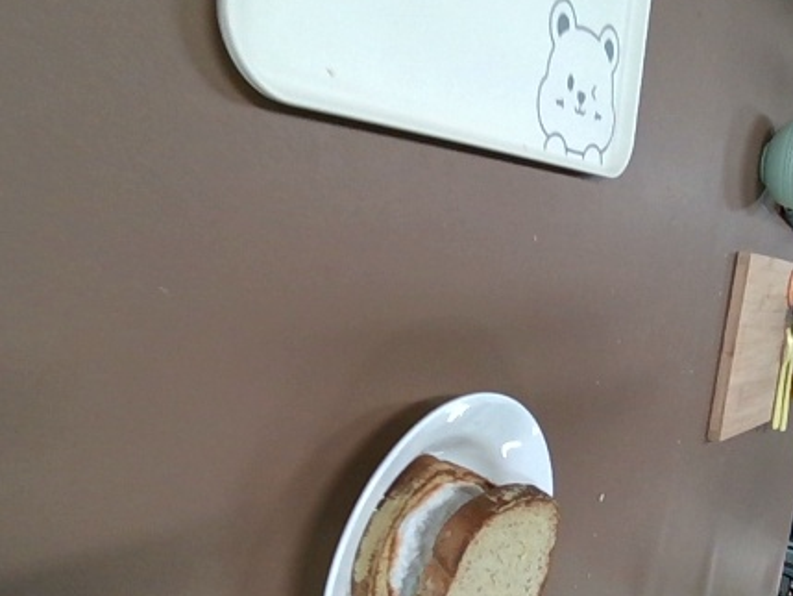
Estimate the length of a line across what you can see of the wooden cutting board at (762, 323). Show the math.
Actual span ~ 23.6 cm
Edge pixels: (745, 430), (774, 259)
Apparent span = sqrt((774 - 745)**2 + (430 - 259)**2) = 173 px
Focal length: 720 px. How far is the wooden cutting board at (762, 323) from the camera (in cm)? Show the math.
Depth = focal length * actual span / apparent span = 720 * 23.6 / 173 = 98.2 cm
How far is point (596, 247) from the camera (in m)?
0.584
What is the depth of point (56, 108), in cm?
25.0
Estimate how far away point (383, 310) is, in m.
0.400
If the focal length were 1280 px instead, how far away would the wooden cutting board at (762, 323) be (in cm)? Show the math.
Depth = focal length * actual span / apparent span = 1280 * 23.6 / 173 = 174.6 cm
